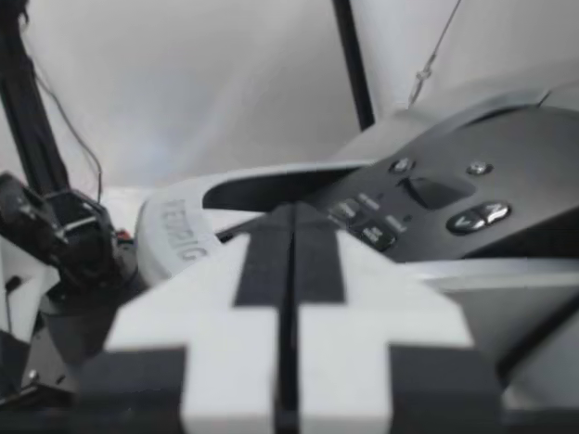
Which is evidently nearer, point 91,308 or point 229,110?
point 91,308

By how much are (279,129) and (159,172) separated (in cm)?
24.5

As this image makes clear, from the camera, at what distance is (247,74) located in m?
0.872

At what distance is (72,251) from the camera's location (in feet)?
1.977

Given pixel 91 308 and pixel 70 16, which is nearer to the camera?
pixel 91 308

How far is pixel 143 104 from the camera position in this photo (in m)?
0.949

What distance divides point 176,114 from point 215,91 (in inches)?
3.32

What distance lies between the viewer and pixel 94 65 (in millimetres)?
932

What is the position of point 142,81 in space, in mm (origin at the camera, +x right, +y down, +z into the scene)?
(-230, -213, 927)

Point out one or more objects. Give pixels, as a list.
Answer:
- button panel (426,195)

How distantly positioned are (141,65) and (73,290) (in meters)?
0.417

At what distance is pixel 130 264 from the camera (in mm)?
668

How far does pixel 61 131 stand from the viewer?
1025mm

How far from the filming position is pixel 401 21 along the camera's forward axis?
2.157 ft

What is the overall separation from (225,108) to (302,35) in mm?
171

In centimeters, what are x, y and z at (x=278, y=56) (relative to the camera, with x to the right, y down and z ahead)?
(-1.5, -22.9, 84.2)

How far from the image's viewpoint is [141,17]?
2.850ft
